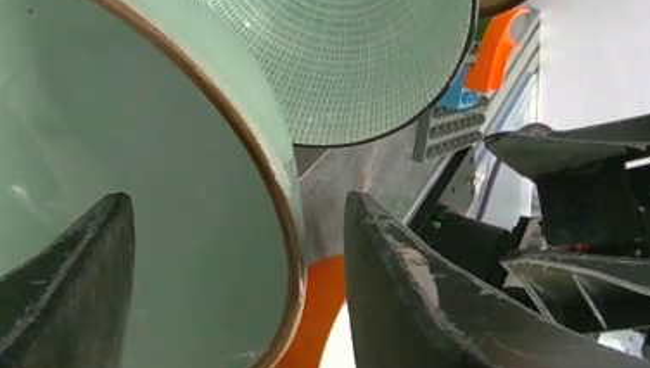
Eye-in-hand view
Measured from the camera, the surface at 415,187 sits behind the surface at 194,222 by 18.1 inches.
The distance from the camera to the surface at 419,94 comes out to 9.3 inches.
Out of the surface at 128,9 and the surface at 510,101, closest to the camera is the surface at 128,9.
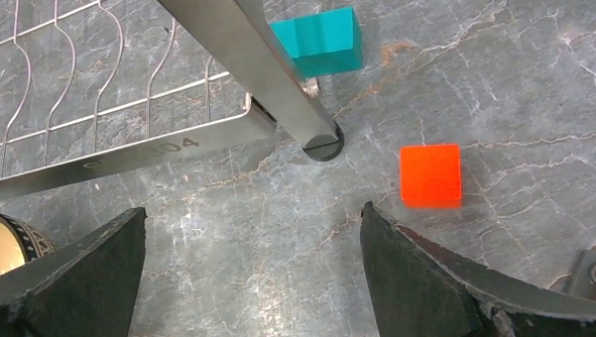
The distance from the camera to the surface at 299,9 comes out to 10.7 inches.
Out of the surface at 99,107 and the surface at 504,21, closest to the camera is the surface at 504,21.
